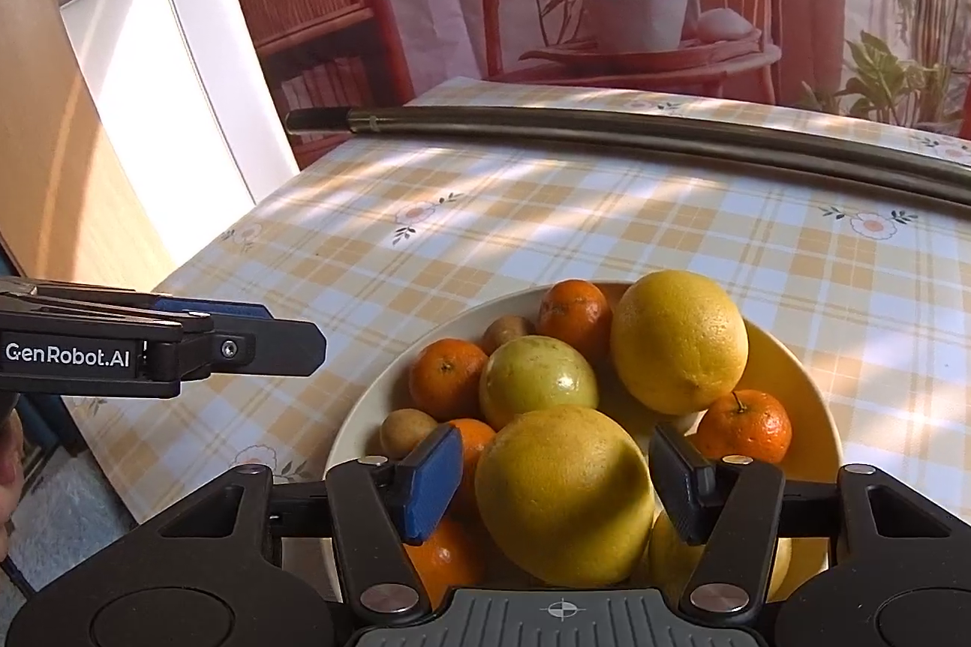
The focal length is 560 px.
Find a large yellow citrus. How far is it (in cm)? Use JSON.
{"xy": [679, 339], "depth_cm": 20.5}
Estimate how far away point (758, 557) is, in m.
0.07
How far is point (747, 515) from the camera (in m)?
0.08
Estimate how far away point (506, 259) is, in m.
0.35
